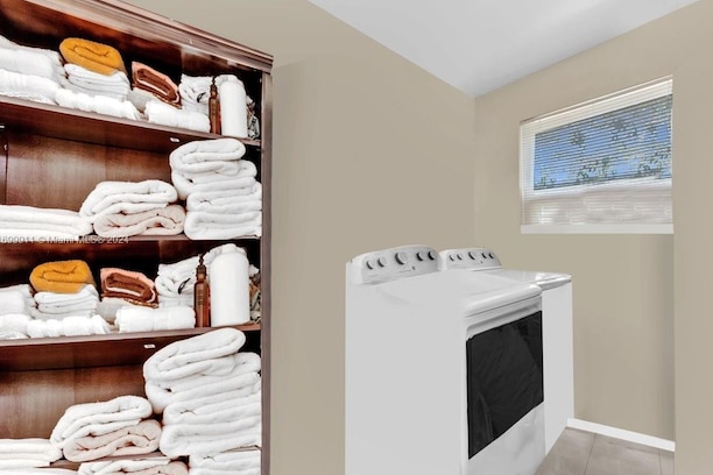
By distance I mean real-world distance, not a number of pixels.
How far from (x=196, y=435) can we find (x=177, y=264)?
22.1 inches

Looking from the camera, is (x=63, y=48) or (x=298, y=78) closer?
(x=63, y=48)

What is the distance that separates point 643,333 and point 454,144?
4.22ft

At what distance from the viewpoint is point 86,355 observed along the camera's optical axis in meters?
1.28

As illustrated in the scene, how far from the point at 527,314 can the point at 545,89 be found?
4.00 ft

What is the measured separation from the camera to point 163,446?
4.06 ft

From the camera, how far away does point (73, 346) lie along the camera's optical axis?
1.19 m

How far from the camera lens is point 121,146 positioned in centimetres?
136

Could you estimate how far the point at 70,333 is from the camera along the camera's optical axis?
1.11 metres

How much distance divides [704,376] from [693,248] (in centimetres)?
47

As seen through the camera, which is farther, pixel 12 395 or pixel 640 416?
pixel 640 416

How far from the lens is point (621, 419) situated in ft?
5.76

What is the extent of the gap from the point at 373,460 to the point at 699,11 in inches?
81.3

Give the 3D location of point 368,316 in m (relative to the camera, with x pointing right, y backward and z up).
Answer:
(0.05, -1.52, -0.30)

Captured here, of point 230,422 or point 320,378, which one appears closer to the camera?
point 230,422

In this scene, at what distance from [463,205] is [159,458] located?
185 cm

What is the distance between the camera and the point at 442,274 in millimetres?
1590

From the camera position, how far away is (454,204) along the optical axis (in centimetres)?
230

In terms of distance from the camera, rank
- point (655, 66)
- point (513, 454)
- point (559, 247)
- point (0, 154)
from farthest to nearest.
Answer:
point (559, 247) → point (655, 66) → point (513, 454) → point (0, 154)

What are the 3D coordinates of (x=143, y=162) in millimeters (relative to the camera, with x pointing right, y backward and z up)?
(-746, -1408, 264)

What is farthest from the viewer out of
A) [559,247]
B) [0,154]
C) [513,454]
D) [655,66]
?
[559,247]

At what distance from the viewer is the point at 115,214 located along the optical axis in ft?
3.98

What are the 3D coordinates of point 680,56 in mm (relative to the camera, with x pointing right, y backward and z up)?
(1251, -1561, 698)
